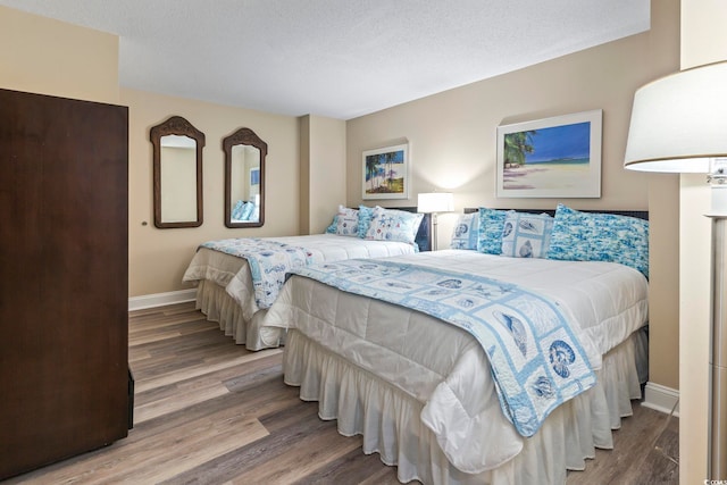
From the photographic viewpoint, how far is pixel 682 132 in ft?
3.07

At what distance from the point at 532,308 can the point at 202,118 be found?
4508 millimetres

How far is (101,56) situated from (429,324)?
3.13m

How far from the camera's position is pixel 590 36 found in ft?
9.30

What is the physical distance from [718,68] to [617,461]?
169cm

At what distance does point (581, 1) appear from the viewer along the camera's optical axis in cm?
238

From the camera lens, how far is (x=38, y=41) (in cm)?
262

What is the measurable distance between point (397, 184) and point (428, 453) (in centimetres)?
361

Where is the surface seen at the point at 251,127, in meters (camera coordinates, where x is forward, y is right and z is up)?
(5.11, -1.50, 1.54)

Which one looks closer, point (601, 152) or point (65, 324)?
point (65, 324)

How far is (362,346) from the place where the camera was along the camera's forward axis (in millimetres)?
1822

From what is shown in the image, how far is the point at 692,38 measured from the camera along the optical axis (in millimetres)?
1161

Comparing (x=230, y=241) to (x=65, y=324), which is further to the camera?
(x=230, y=241)

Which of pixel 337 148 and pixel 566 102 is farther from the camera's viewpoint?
pixel 337 148

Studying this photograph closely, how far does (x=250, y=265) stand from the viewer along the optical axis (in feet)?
10.5

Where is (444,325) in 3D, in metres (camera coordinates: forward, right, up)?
(1.48, 0.32, -0.32)

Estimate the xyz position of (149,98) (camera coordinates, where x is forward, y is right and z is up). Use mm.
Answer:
(4316, -2421, 1631)

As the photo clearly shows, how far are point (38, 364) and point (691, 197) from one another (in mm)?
2568

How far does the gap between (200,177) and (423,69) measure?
2935mm

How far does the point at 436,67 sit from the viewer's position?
349 cm

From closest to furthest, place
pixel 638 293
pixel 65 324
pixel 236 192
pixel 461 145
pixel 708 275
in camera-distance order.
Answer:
pixel 708 275 → pixel 65 324 → pixel 638 293 → pixel 461 145 → pixel 236 192

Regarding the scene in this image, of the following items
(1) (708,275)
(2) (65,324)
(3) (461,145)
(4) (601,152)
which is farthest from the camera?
(3) (461,145)

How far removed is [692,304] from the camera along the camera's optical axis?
1.21m
